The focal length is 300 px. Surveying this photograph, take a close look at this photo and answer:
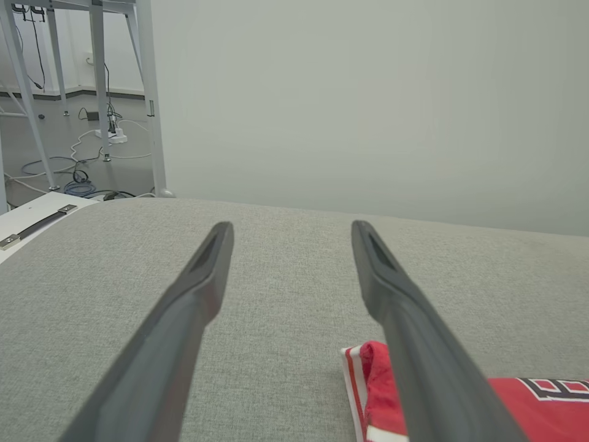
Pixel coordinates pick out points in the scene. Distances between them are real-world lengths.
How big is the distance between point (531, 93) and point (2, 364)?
2.800ft

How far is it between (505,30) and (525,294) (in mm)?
478

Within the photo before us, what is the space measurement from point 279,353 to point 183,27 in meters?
0.597

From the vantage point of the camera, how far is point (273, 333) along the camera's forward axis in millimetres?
260

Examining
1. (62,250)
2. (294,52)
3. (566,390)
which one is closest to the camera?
(566,390)

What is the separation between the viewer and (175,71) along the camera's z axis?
58.4 centimetres

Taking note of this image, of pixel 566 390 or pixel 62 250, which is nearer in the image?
pixel 566 390

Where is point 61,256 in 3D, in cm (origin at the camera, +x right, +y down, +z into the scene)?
(-26.6, 4.1, 32.5)

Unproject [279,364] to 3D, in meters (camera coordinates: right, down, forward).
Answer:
(-0.012, 0.112, 0.237)

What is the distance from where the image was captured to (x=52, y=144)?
1603mm

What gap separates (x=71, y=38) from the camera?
7.762 ft

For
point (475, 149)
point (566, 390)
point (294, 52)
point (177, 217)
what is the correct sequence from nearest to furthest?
point (566, 390) < point (177, 217) < point (294, 52) < point (475, 149)

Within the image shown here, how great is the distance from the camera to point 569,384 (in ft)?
0.780

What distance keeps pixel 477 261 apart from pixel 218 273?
15.68 inches

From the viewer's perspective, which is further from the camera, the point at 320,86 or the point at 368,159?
the point at 368,159

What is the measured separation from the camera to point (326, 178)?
69.3 cm

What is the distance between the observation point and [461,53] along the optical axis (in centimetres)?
54.8

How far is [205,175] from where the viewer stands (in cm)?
70.4

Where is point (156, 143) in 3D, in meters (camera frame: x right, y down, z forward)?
(-0.318, -0.179, 0.667)

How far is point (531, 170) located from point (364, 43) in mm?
460

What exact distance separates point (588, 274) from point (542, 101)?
0.373 m

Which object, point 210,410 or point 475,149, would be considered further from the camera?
point 475,149

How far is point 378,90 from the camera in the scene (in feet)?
1.929
